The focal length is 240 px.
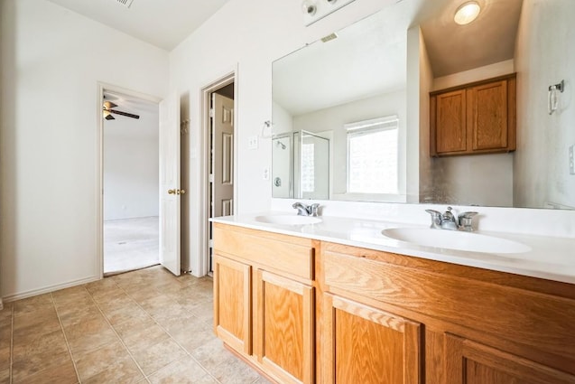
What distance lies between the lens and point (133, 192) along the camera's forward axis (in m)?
7.34

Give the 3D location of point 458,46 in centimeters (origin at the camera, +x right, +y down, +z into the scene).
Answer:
(81, -69, 113)

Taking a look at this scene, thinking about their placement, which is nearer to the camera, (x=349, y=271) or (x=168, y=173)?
(x=349, y=271)

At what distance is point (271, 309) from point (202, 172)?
73.9 inches

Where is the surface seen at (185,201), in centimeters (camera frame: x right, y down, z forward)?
(-123, 12, 290)

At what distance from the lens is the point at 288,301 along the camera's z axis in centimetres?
106

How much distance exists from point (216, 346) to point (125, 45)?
3268mm

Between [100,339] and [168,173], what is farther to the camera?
[168,173]

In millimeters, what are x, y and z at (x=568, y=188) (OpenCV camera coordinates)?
(1023, -14, 874)

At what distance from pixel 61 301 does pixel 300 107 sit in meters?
2.61

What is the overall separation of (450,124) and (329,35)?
94 cm

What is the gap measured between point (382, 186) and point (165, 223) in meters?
2.59

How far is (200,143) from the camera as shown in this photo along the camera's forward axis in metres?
2.62

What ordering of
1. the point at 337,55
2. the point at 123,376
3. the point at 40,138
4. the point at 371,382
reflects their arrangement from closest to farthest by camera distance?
1. the point at 371,382
2. the point at 123,376
3. the point at 337,55
4. the point at 40,138

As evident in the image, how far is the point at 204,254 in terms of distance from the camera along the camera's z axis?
2.66 metres

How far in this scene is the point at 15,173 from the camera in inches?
84.6

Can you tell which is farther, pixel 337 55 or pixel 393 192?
pixel 337 55

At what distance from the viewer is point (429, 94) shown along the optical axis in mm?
1198

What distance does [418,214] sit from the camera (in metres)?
1.20

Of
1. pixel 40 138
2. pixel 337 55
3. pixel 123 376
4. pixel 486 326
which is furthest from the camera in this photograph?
pixel 40 138

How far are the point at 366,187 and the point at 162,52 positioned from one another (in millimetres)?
3182

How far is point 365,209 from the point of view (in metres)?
1.39

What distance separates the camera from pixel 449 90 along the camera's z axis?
1144 mm
